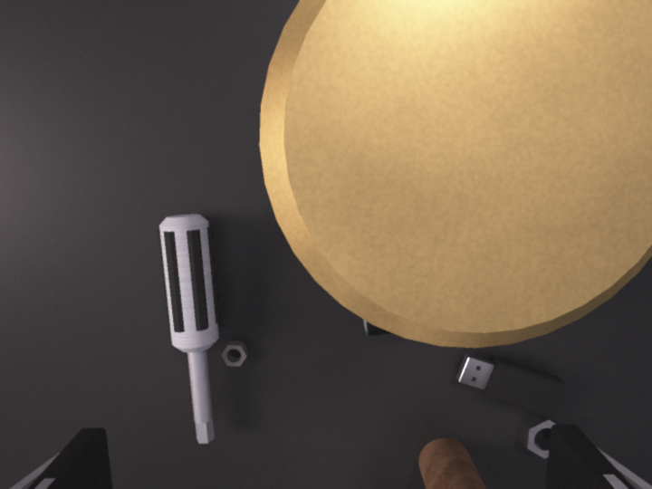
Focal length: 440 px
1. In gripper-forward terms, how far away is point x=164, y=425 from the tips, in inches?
3.6 inches ahead.
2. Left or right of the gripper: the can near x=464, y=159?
Confirmed: right.
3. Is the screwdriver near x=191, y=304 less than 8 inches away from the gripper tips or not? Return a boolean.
True
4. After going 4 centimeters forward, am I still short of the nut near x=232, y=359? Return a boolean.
True
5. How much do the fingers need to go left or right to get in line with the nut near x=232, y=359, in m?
Estimate: 0.042 meters left.
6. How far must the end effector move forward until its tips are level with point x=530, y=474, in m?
It's 0.090 meters.
